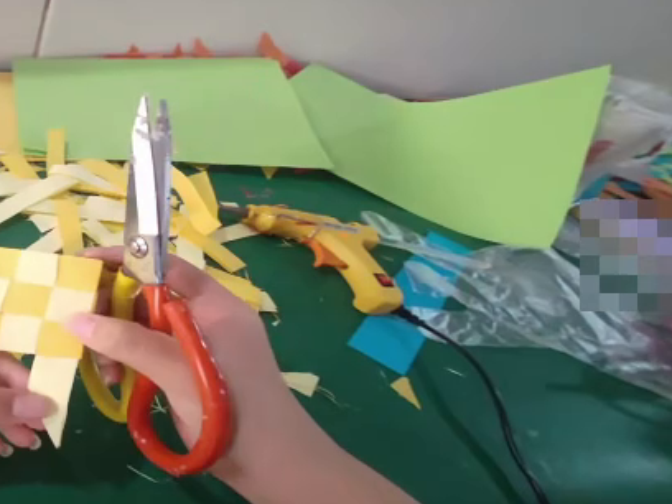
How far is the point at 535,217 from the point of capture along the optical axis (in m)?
0.597

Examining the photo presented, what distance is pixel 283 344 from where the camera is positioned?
1.247ft

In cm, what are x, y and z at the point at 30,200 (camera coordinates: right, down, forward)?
(-20.2, -4.9, 34.7)

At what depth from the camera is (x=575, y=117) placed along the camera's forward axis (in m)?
0.602

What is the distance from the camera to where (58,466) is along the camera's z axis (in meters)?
0.234

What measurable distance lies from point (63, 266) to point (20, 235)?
0.159 m

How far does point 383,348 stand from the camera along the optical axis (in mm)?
421

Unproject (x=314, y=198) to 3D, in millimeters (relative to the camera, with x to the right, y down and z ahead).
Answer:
(-14, -62, 532)

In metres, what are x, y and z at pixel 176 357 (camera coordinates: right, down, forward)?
(-0.050, 0.051, 0.192)

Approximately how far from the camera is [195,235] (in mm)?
409

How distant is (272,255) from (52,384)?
26.7 centimetres

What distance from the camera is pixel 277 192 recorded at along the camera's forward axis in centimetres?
51.8

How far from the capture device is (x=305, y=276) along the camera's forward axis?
443mm

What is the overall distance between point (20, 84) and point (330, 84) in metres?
0.341

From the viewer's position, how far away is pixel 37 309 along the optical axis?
0.196m
